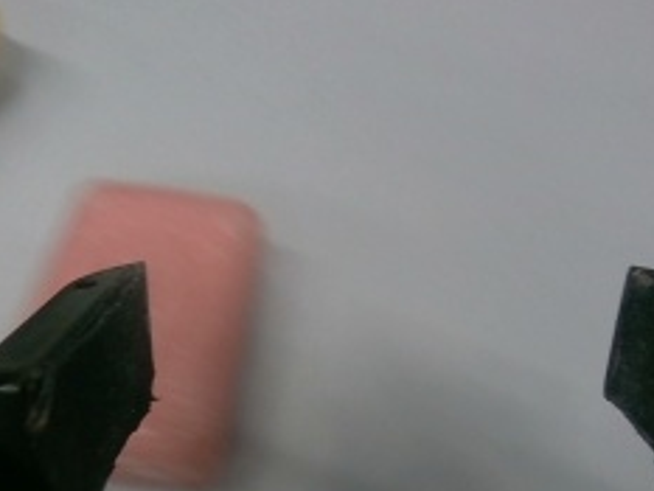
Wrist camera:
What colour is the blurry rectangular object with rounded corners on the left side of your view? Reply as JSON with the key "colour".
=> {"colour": "pinkish red"}
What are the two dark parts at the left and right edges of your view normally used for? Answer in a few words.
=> Grasping and picking up objects
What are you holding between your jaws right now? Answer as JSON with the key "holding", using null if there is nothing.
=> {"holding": null}
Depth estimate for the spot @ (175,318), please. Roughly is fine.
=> Seen from the camera, the spot @ (175,318) lies at a depth of 15 cm.
